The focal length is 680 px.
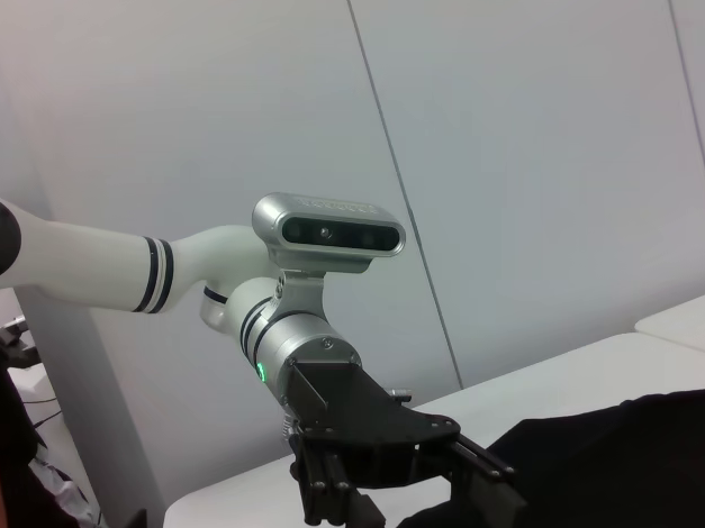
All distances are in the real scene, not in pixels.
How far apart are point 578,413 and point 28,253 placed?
1.682 ft

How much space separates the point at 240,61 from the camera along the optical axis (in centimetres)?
78.9

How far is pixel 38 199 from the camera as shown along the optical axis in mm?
781

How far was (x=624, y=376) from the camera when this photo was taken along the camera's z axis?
0.729 metres

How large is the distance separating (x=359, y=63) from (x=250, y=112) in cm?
14.2

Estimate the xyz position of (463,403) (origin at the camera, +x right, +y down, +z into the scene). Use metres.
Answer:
(0.129, 0.162, 0.788)

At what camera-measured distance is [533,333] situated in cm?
90.6

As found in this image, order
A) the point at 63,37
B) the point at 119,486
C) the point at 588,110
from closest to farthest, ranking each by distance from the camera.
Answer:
the point at 63,37, the point at 588,110, the point at 119,486

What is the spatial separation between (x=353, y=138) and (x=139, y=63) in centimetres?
25.6

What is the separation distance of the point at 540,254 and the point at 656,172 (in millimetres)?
184

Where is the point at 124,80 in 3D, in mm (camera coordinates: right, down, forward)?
(-256, -206, 773)

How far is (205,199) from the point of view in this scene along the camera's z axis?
2.655 ft

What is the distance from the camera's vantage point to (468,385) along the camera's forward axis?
0.903 m

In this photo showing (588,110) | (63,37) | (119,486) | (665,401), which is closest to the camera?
(665,401)

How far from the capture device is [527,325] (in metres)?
0.904

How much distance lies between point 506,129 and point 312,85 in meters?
0.249

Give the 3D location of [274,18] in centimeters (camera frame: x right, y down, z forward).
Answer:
(-8.9, -28.2, 78.7)

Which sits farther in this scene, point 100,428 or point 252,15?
point 100,428

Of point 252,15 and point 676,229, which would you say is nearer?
point 252,15

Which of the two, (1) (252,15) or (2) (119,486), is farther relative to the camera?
(2) (119,486)

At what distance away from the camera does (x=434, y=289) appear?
88.1cm

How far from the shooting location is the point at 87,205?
31.10 inches

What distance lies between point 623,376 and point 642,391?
0.155 feet
